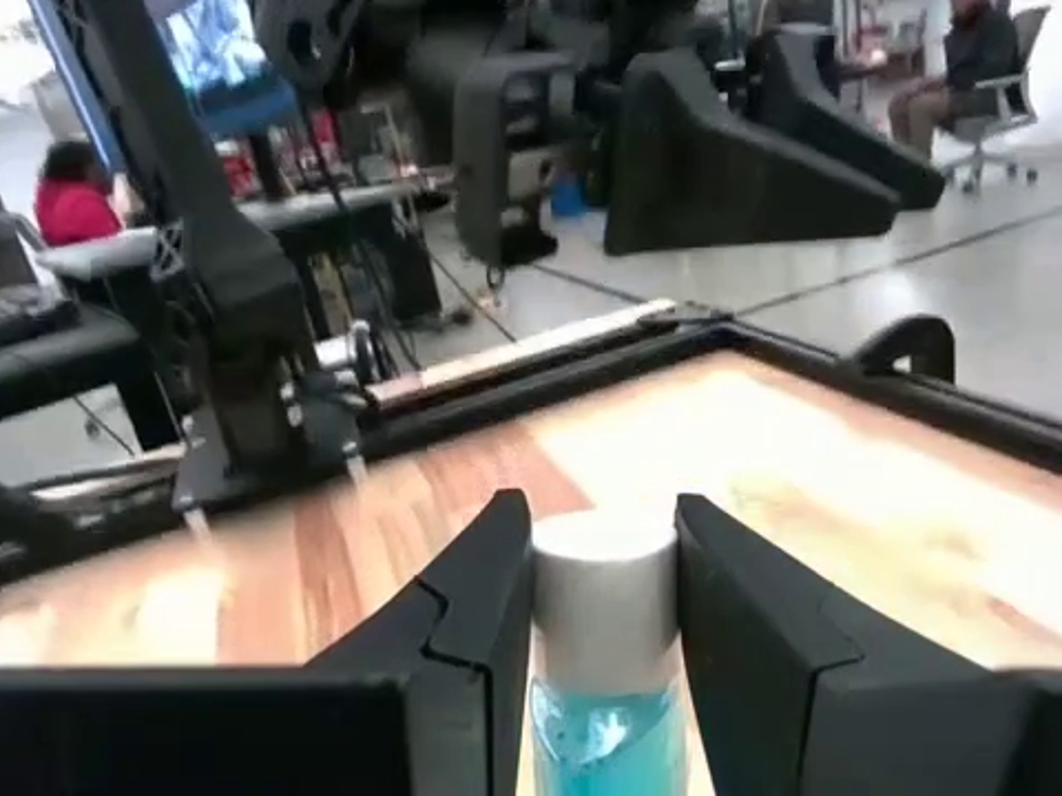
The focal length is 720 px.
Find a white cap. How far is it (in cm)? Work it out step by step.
Location: (605, 551)
Edge pixels: (604, 511), (604, 693)
Span in the image = 693 - 511 = 182 px
Actual span ≈ 2.5 cm
Distance = focal length * actual span / span in the image = 720 * 2.5 / 182 = 9.9 cm
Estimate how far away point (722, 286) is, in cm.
382.7
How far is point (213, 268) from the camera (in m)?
0.433
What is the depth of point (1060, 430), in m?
0.355
